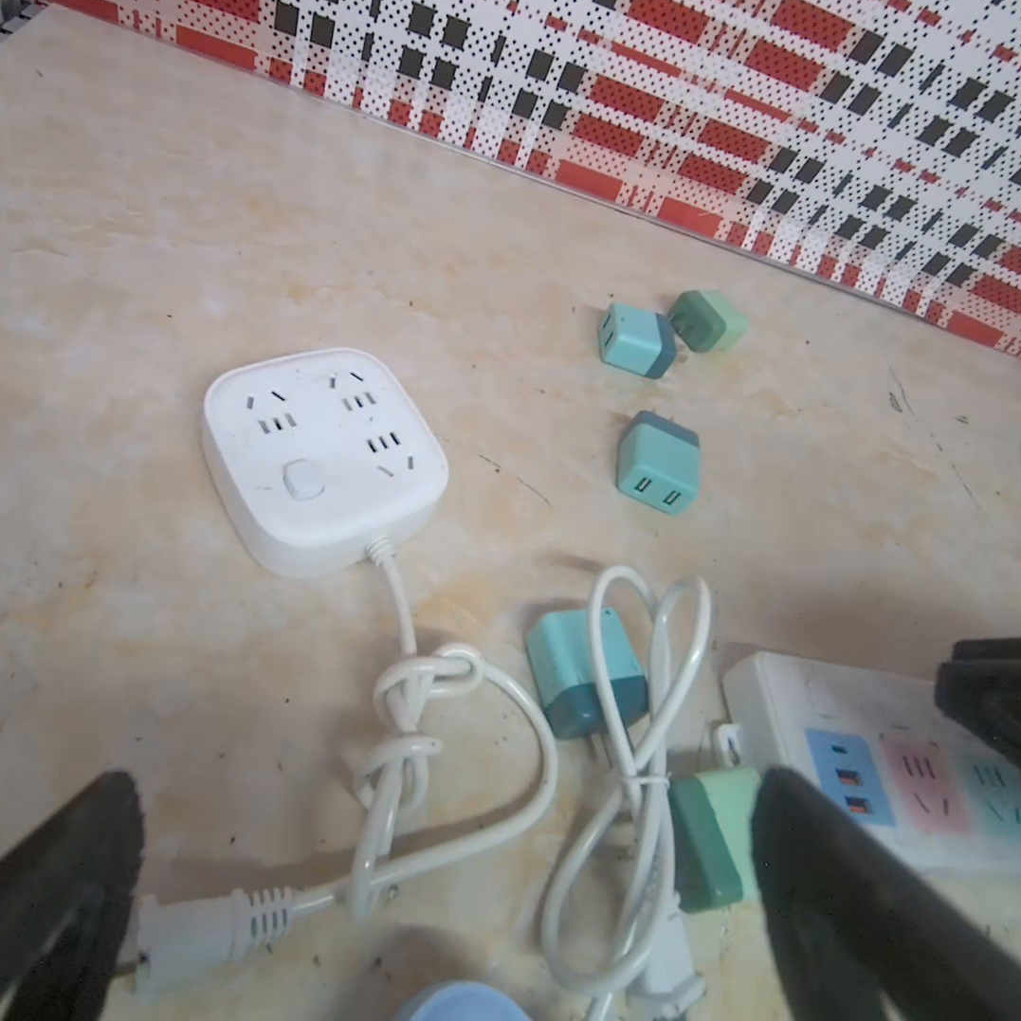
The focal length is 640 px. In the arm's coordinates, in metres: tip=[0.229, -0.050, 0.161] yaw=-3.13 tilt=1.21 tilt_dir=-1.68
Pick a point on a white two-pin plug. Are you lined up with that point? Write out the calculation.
White two-pin plug: at (201, 932)
Going straight down, the gripper lands at: (296, 948)
Error right in the picture ≈ -0.030 m
Error up in the picture ≈ 0.000 m
Picture right, in the arm's axes = (cos(yaw), sin(yaw)) = (cos(-3.13), sin(-3.13)) = (-1.000, -0.012)
Picture up, in the arm's axes = (-sin(yaw), cos(yaw)) = (0.012, -1.000)
Move = error right × picture right + error up × picture up = -0.030 × (-1.000, -0.012) + 0.000 × (0.012, -1.000) = (0.030, 0.000) m
New position = tip + move = (0.229, -0.050) + (0.030, 0.000) = (0.259, -0.050) m
Distance to move = √(0.030² + 0.000²) = 0.030 m
Lined up (within 0.02 m)? 0.030 ≥ 0.02, so no
